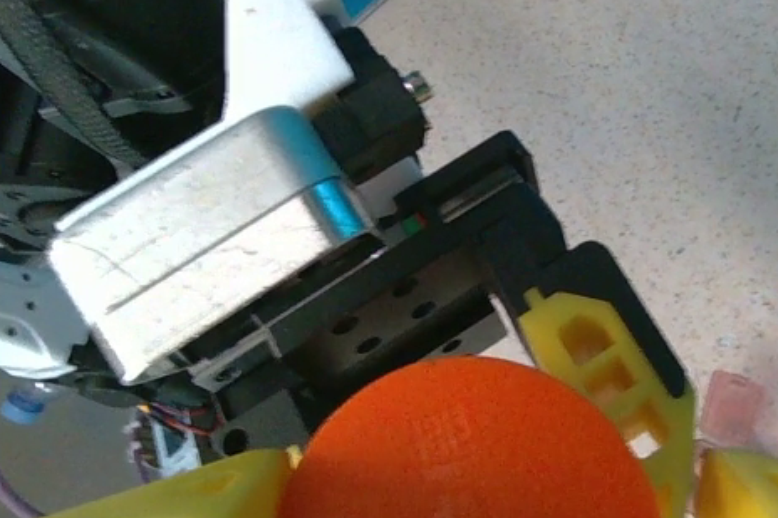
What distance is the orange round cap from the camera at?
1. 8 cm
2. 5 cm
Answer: 1
